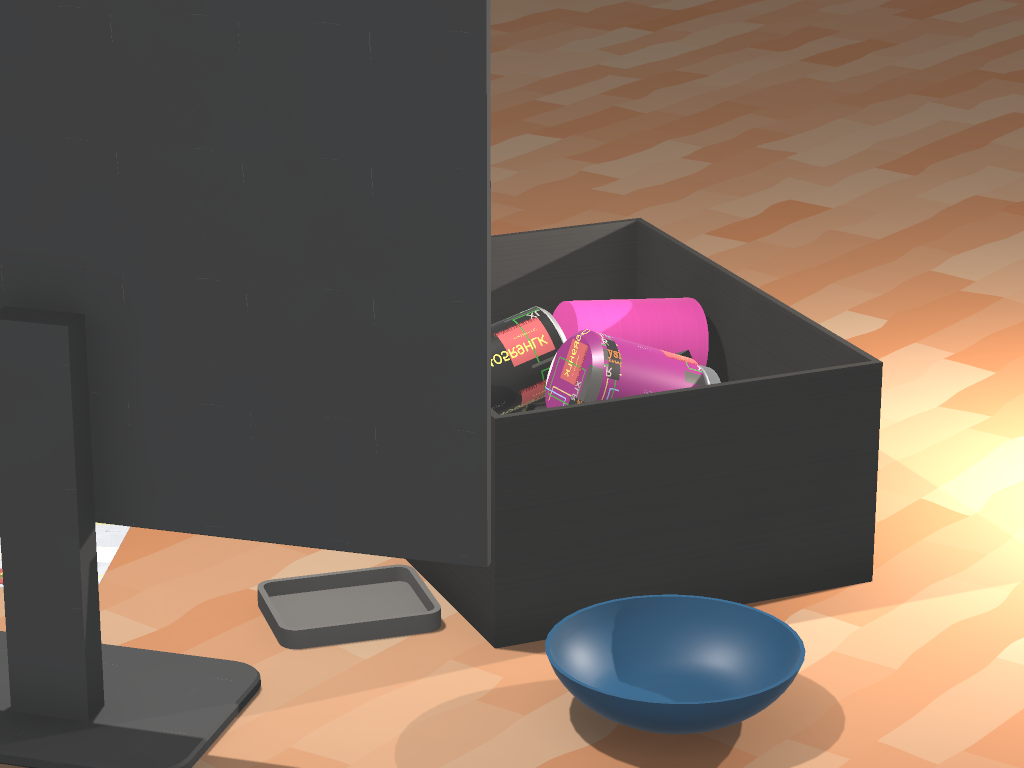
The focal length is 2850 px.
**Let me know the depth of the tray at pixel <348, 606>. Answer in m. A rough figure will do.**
2.0 m

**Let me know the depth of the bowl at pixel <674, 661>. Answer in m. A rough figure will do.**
1.9 m

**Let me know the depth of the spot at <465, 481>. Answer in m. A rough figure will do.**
1.7 m

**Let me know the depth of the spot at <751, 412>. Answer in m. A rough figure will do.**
2.0 m

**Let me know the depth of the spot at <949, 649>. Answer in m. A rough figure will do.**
2.0 m

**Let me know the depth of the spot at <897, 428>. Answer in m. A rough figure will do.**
2.4 m

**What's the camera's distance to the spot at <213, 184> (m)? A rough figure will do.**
1.7 m

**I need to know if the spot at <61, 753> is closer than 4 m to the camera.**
yes

